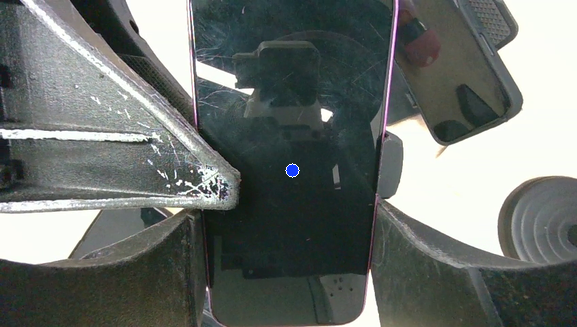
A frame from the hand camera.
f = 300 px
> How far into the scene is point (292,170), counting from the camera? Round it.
Roughly 11 centimeters.
